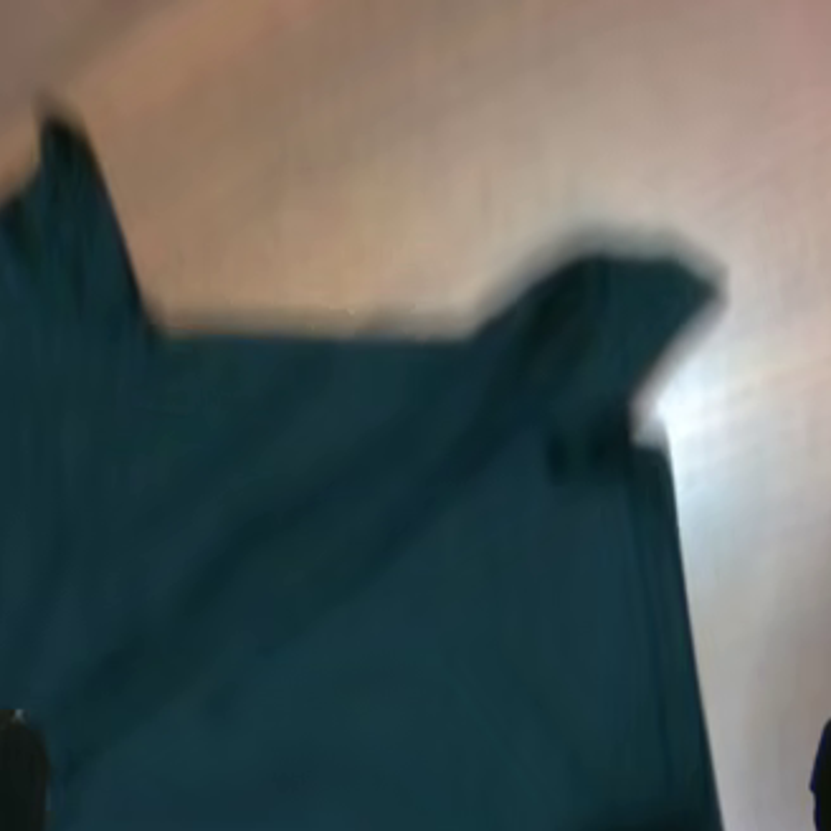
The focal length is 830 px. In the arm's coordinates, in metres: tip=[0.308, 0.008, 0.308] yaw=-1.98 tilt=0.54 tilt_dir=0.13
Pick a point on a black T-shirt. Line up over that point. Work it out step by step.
Black T-shirt: at (287, 556)
Going straight down, the gripper lands at: (626, 546)
Error right in the picture ≈ -0.185 m
Error up in the picture ≈ -0.011 m
Picture right, in the arm's axes = (cos(yaw), sin(yaw)) = (cos(-1.98), sin(-1.98)) = (-0.398, -0.917)
Picture up, in the arm's axes = (-sin(yaw), cos(yaw)) = (0.917, -0.398)
Move = error right · picture right + error up · picture up = -0.185 · (-0.398, -0.917) + (-0.011) · (0.917, -0.398) = (0.064, 0.174) m
Target = tip + move = (0.308, 0.008) + (0.064, 0.174) = (0.372, 0.182) m
Distance to move = √(0.064² + 0.174²) = 0.185 m
Lined up before moving (within 0.02 m)? 0.185 ≥ 0.02, so no
